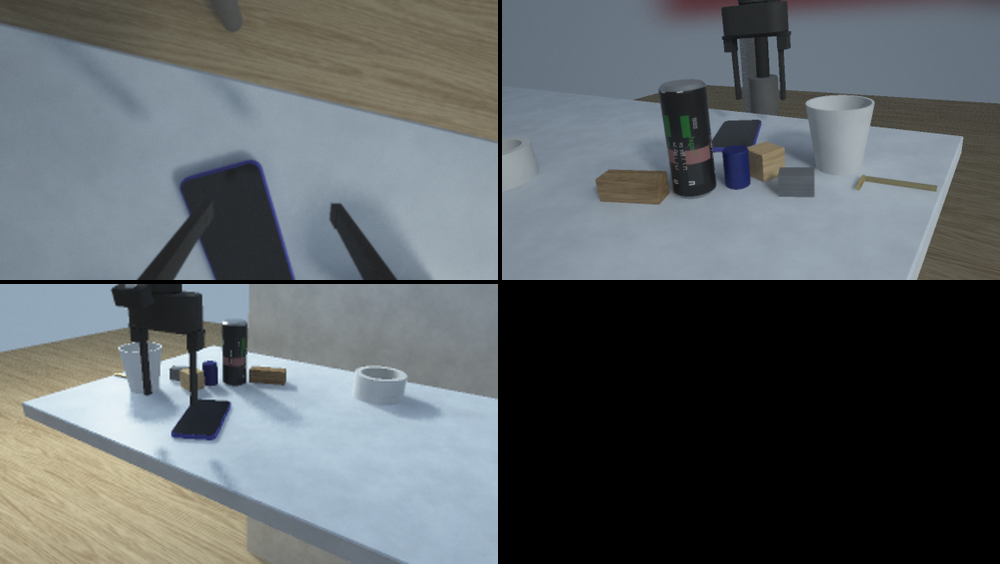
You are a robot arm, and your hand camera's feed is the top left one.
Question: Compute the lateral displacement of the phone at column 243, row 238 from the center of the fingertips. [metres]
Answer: left by 0.027 m

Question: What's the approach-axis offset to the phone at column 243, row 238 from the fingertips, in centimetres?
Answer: around 4.6 cm

